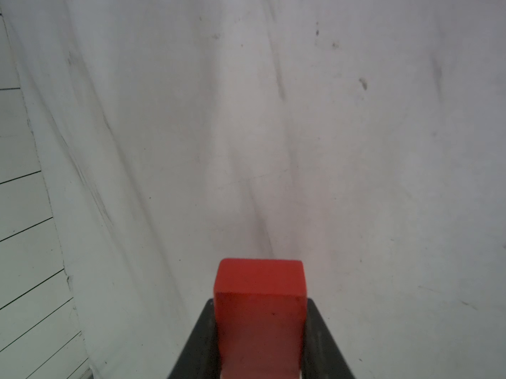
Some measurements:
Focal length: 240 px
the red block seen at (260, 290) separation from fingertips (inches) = 1
